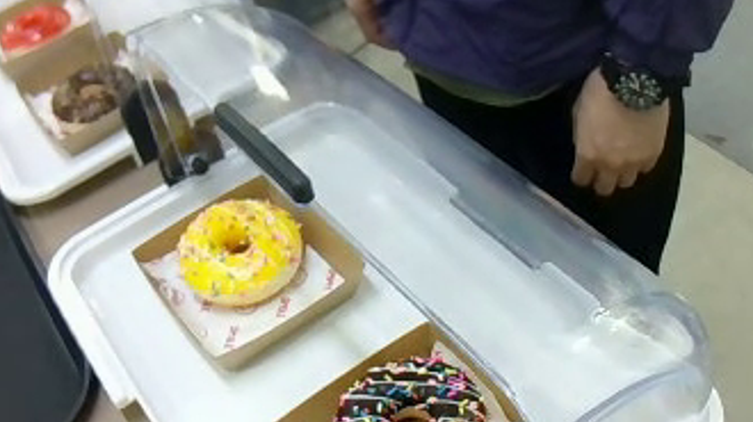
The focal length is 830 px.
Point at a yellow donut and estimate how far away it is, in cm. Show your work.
Pixel: (240, 249)
Endpoints: (179, 254), (302, 254)
Size in the image = 302 - 179 = 123 px
Actual size ≈ 9.5 cm
Depth = focal length · actual size / size in the image = 830 · 9.5 / 123 = 64.1 cm
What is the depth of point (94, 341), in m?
0.58
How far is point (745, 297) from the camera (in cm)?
159.5
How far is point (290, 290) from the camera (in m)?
0.61
